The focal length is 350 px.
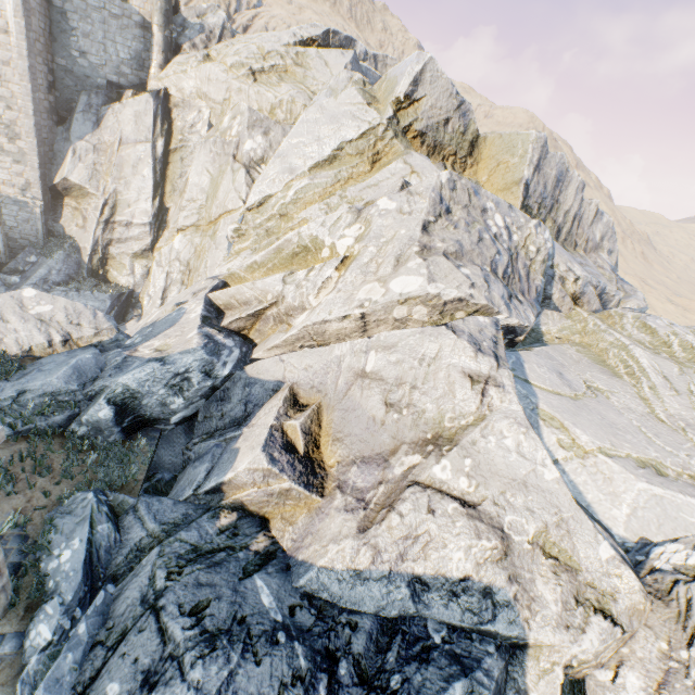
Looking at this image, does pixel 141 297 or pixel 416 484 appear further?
pixel 141 297

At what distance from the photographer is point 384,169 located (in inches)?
583

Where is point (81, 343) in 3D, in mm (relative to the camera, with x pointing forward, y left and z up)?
(10516, 8035, 115)

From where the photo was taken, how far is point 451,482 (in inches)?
199

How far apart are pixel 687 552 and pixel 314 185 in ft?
53.8

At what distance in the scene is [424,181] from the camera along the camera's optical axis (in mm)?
9906

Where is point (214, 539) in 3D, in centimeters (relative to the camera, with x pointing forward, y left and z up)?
(556, 213, -307)

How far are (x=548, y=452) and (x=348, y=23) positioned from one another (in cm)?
9407

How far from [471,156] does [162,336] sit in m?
17.2

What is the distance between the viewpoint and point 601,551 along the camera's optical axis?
4.31 metres

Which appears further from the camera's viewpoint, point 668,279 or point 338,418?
point 668,279

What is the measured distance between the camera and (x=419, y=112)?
1606 cm

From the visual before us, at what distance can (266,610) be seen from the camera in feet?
14.1

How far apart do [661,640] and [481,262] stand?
8.20 metres

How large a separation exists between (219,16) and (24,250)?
2144 centimetres

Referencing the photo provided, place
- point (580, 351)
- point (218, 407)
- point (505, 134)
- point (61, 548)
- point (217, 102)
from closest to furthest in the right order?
point (61, 548), point (218, 407), point (580, 351), point (505, 134), point (217, 102)

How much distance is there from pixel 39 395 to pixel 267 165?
1368cm

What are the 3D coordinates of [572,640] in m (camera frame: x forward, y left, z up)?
(3.76, -2.44, -3.16)

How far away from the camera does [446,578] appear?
4.38 meters

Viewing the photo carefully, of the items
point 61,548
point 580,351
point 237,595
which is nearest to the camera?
point 237,595

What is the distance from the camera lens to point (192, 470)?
24.5 feet

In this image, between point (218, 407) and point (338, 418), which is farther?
point (218, 407)

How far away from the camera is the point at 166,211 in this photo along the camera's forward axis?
75.8 ft
